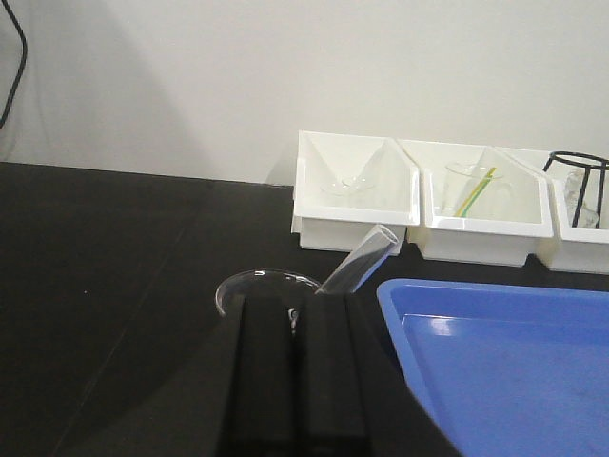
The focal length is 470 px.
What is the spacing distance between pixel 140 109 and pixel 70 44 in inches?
5.80

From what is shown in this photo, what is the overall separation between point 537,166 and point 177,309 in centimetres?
60.4

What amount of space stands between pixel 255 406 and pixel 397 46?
30.39 inches

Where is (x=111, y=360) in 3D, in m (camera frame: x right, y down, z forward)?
(-0.148, 0.124, 0.383)

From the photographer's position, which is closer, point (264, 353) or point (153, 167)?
point (264, 353)

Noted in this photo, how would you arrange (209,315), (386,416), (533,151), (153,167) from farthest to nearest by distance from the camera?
1. (153,167)
2. (533,151)
3. (209,315)
4. (386,416)

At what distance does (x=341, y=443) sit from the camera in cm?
6.7

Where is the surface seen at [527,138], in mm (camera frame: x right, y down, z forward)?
(405, -121, 814)

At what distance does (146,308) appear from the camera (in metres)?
0.453

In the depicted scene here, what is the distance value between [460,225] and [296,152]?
0.352 meters

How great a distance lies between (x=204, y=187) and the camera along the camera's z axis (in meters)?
0.803

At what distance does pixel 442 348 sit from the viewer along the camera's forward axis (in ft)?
1.397

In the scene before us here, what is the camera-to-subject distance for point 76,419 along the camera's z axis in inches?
12.81

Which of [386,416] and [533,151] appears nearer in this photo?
[386,416]

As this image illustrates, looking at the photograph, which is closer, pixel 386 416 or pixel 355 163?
pixel 386 416

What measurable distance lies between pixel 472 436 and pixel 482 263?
31.0 cm

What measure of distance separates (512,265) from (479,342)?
0.659 feet

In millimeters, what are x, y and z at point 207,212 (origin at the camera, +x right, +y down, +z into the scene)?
(-128, 7, 696)

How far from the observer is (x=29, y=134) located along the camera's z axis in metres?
0.831

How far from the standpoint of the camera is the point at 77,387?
0.352 meters

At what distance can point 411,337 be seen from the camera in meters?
0.439

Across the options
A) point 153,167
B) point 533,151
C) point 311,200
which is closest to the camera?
point 311,200

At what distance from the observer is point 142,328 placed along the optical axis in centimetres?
42.4
